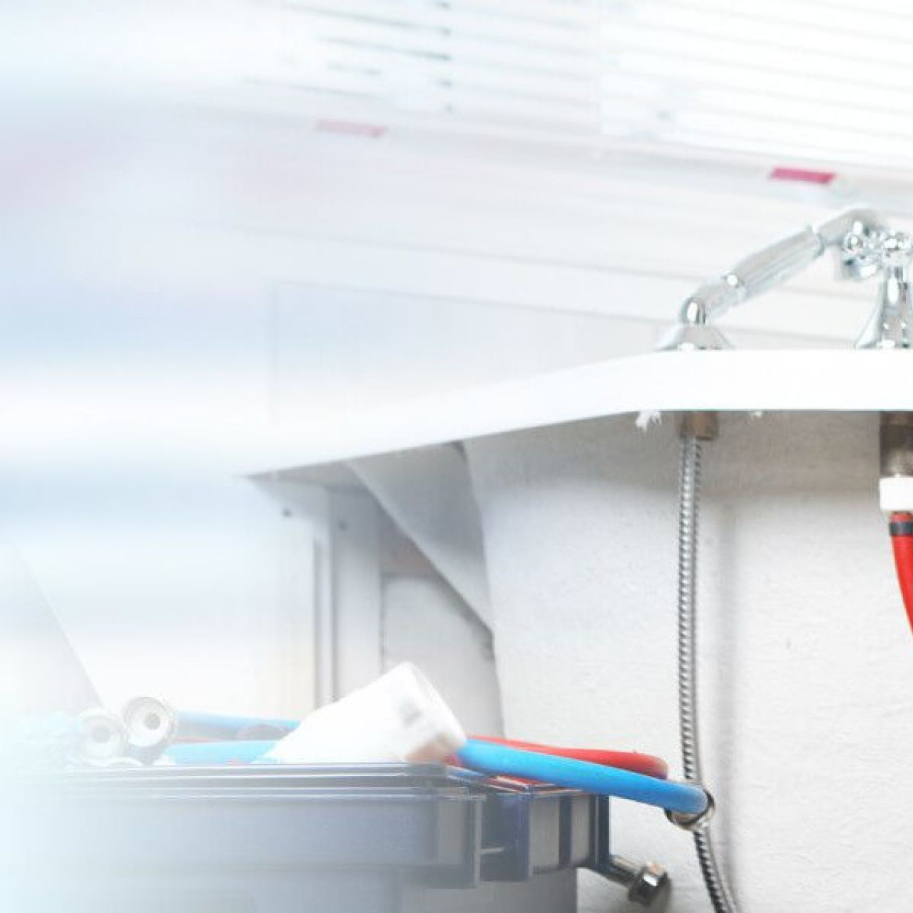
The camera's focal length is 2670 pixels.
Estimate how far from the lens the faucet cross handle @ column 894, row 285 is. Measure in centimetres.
175.2 centimetres.
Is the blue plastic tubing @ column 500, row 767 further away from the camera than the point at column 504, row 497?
Nope.
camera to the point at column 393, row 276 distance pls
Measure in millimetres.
2181 millimetres.
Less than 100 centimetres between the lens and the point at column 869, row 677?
Nope.
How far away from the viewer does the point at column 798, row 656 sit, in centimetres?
156.9 centimetres.
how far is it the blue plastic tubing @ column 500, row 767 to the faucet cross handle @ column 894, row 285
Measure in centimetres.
53.6 centimetres.
